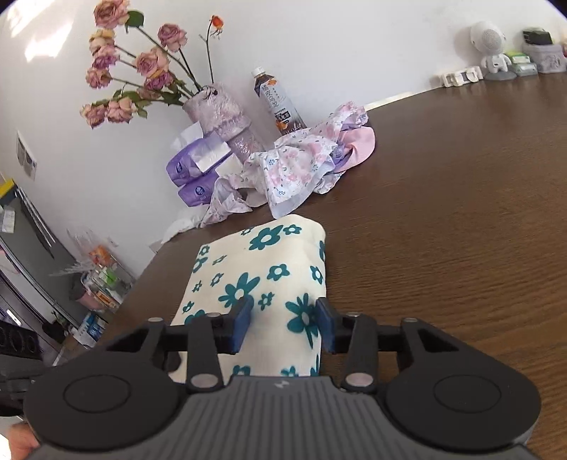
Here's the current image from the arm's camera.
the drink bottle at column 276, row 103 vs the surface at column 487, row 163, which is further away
The drink bottle at column 276, row 103, I'd say.
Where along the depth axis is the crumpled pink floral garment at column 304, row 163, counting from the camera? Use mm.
Roughly 358 mm from the viewpoint.
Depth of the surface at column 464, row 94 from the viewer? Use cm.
It's roughly 36.3 cm from the lens.
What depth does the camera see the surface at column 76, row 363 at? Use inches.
1.9 in or so.
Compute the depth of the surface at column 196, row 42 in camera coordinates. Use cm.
52.4 cm.
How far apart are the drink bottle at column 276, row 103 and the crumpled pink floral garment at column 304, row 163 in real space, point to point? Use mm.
297 mm
